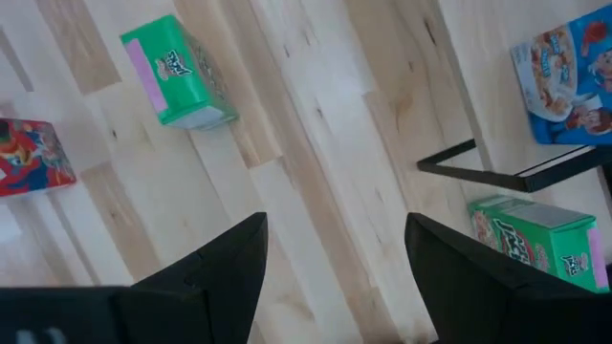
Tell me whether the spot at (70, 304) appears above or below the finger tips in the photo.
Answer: below
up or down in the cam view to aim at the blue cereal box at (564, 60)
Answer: up
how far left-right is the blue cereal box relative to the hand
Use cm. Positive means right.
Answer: 14.0
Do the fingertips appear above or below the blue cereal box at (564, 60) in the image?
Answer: below
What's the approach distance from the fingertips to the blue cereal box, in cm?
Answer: 9.6
